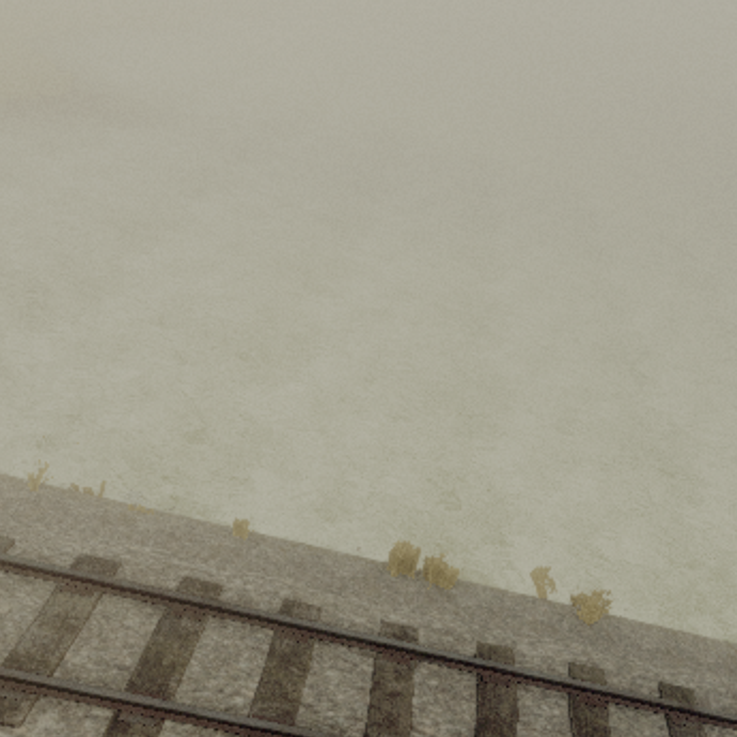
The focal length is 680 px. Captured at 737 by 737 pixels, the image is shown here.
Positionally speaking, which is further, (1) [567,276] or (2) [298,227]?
(1) [567,276]

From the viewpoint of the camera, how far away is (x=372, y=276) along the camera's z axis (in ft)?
75.3

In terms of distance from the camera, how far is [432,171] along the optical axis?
114 ft

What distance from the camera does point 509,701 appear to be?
8567mm

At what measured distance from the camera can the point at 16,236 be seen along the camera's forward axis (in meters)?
19.7

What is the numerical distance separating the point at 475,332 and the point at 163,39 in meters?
34.8

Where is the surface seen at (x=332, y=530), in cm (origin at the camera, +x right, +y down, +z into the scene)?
(-64, 309, 1271)

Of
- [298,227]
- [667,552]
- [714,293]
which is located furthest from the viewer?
[714,293]

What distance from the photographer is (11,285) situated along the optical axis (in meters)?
17.6

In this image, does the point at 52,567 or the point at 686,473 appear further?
the point at 686,473

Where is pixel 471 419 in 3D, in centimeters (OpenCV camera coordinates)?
(264, 134, 1702)

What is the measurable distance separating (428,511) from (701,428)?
10.2 metres

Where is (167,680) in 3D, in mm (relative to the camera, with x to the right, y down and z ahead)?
(-2383, 3764, 8098)

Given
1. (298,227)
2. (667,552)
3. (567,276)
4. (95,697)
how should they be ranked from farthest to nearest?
(567,276), (298,227), (667,552), (95,697)

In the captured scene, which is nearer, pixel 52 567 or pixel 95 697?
pixel 95 697

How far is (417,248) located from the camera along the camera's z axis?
25778mm

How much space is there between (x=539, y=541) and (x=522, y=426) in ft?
14.1

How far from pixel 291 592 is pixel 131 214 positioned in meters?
16.2
